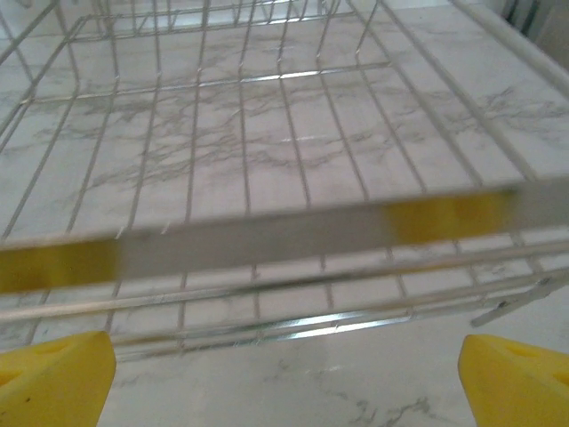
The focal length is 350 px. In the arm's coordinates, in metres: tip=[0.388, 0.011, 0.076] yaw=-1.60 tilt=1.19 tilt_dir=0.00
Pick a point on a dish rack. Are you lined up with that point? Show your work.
Dish rack: at (109, 66)
Where the gripper would land if it went straight down: (294, 414)
Offset right in the image ~ -0.180 m
Offset up in the image ~ 0.304 m
Image right, in the arm's axes = (cos(yaw), sin(yaw)) = (cos(-1.60), sin(-1.60)) = (-0.029, -1.000)
Image up, in the arm's axes = (-sin(yaw), cos(yaw)) = (1.000, -0.029)
Move = offset right * image right + offset up * image up = -0.180 * (-0.029, -1.000) + 0.304 * (1.000, -0.029) = (0.309, 0.171) m
Target = tip + move = (0.388, 0.011) + (0.309, 0.171) = (0.697, 0.182) m
Distance to move = sqrt(0.309**2 + 0.171**2) = 0.353 m
Lined up (within 0.02 m)? 0.353 >= 0.02, so no
